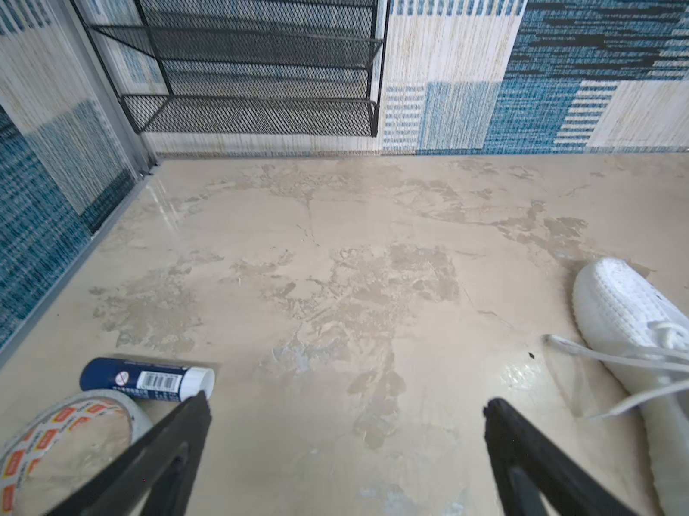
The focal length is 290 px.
Question: Estimate the distance between the fingertips and the white sneaker.
a) 0.27 m
b) 0.14 m
Answer: a)

